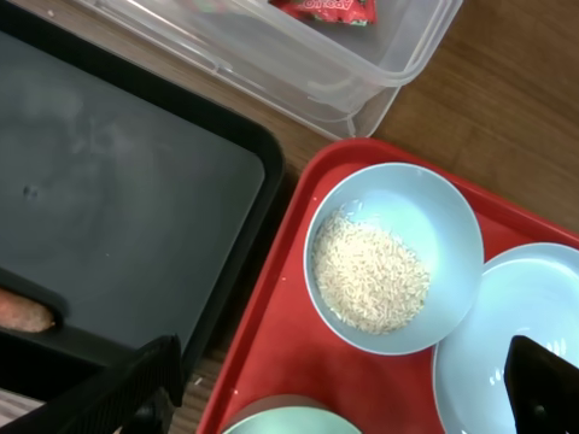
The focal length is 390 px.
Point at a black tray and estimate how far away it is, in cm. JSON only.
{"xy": [105, 181], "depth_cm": 24.7}
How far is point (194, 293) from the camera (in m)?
0.258
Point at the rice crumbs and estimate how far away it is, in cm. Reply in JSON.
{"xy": [370, 276], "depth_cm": 27.9}
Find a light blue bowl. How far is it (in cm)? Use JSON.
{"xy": [443, 229], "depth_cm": 28.1}
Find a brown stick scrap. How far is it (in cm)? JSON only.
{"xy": [1, 308], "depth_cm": 21.7}
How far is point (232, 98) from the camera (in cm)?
26.6
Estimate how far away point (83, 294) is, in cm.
24.2
